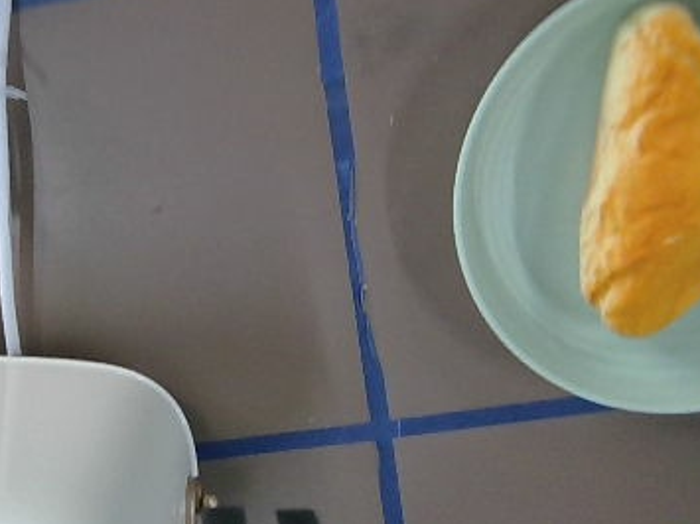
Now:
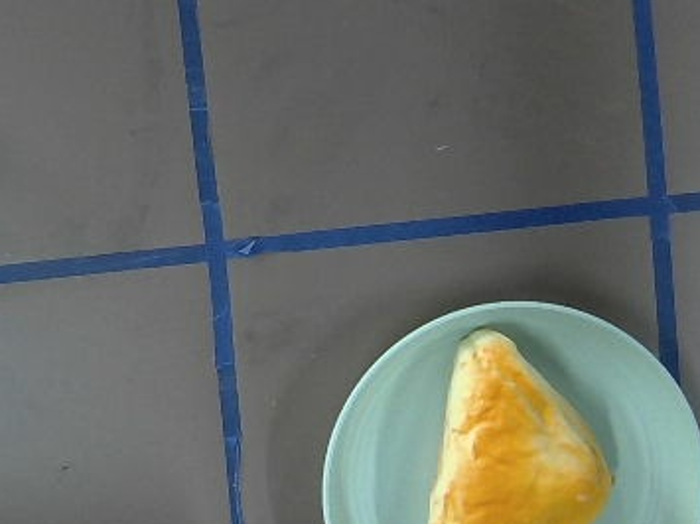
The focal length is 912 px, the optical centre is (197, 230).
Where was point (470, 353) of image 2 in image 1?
[633, 31]
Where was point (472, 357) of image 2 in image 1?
[636, 35]
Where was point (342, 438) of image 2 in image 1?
[474, 152]
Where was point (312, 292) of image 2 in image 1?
out of view
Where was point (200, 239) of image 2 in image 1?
out of view
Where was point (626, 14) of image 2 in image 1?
out of view
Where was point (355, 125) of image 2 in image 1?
out of view
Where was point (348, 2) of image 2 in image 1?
out of view
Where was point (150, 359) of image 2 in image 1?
[245, 77]
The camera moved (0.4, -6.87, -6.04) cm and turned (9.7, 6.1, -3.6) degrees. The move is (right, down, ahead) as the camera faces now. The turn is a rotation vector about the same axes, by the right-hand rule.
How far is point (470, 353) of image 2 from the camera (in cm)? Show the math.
Same point in image 1: (633, 31)
Lens distortion: small
Without the rotation = (633, 31) rotated by (-9.7, -6.1, 3.6) degrees = (518, 216)
Parallax in y = 216 - 353 = -137 px
Pixels from centre = 216 - 230 = -14 px
Depth = (focal length * move down - pixels from centre * move ahead) / parallax = (912 * (-6.87) - (-14) * (-6.04)) / (-137) = (-6265.44 - 84.56) / (-137) = -6350 / (-137) = 46.4 cm
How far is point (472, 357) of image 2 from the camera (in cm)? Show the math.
Same point in image 1: (636, 35)
Lens distortion: small
Without the rotation = (636, 35) rotated by (-9.7, -6.1, 3.6) degrees = (521, 220)
Parallax in y = 220 - 357 = -137 px
Pixels from centre = 220 - 230 = -10 px
Depth = (focal length * move down - pixels from centre * move ahead) / parallax = (912 * (-6.87) - (-10) * (-6.04)) / (-137) = (-6265.44 - 60.4) / (-137) = -6325.84 / (-137) = 46.2 cm
